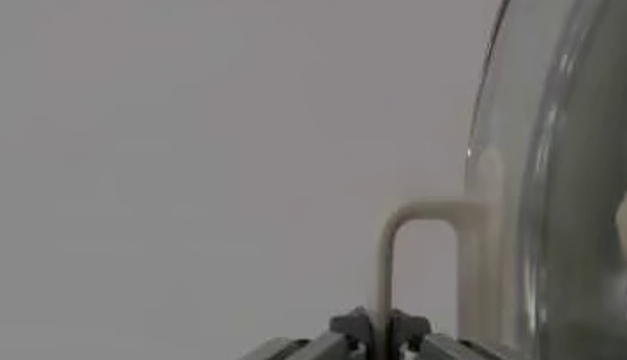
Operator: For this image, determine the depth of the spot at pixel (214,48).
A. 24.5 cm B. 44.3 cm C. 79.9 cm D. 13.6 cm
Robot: B
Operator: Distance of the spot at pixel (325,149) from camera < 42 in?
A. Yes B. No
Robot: A
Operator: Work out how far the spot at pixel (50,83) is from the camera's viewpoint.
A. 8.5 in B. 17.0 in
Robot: B
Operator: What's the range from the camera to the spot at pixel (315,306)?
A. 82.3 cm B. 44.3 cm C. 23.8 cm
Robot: B
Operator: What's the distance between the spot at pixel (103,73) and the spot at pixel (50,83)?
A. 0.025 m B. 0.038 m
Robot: B
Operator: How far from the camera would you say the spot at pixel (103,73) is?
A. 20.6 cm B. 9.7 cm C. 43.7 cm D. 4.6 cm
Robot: C
